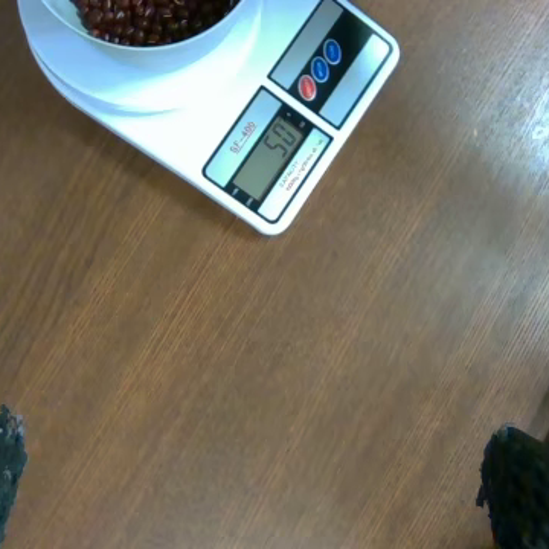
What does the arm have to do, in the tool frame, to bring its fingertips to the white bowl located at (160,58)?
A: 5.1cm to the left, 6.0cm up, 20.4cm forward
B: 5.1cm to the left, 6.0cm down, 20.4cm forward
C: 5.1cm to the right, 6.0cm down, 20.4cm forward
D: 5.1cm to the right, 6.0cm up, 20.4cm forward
A
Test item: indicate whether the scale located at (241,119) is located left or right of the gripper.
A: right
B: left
B
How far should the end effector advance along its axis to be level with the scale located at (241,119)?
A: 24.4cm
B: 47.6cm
A
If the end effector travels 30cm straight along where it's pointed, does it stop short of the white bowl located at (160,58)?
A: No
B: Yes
A
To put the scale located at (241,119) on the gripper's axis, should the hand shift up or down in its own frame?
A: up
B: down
A
